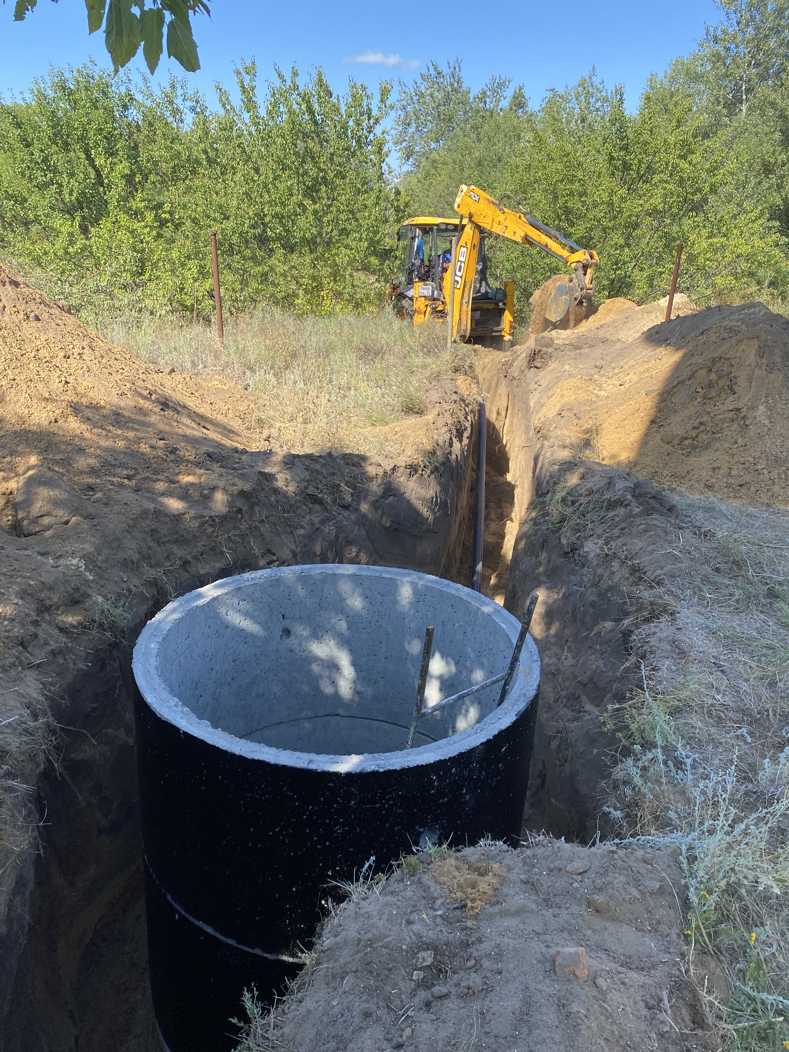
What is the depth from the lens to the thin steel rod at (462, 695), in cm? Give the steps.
Edges: (421, 713), (505, 675)
Physical span parallel to the image plane ≈ 41.8 cm
Span in pixels = √((505 - 421)² + (713 - 675)²) = 92 px
Focal length ≈ 670 px
Depth = focal length · physical span / span in pixels = 670 · 41.8 / 92 = 304.4 cm
